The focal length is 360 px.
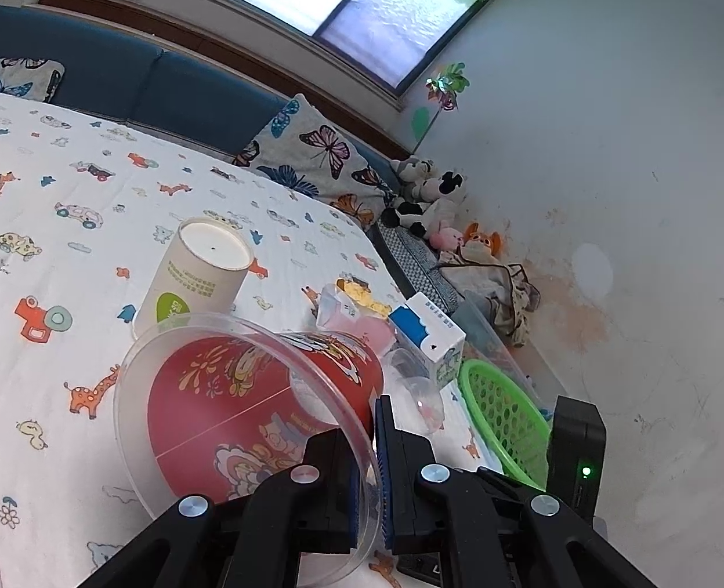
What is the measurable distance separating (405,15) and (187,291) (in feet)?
7.38

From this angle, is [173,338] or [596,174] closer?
[173,338]

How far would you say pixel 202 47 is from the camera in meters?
1.08

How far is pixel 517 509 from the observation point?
0.07 metres

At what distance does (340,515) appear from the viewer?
0.07 metres

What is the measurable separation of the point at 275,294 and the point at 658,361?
3.589 ft

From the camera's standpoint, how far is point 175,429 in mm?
117

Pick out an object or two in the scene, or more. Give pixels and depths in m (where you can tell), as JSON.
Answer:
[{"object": "pink bag", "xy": [357, 320]}, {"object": "counter", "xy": [16, 245]}, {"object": "red cartoon-printed cup", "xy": [247, 414], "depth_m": 0.133}, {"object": "blue-and-white milk carton", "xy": [431, 336], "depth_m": 0.313}, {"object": "upturned white paper cup", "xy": [195, 281], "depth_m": 0.188}, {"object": "green basket", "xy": [503, 419], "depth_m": 0.592}]

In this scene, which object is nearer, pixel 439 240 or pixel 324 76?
pixel 439 240

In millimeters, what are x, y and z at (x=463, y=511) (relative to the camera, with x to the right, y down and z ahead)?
(20, 43, 60)

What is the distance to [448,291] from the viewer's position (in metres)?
1.20

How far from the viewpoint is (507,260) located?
129.4 cm

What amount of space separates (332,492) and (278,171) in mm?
1190

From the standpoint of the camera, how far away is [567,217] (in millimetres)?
1136

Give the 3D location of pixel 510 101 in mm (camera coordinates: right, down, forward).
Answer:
(699, -927, 1422)

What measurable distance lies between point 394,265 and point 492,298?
40.5cm

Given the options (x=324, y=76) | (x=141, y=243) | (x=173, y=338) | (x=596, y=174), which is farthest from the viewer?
(x=324, y=76)

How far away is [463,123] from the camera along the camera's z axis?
1.61 meters
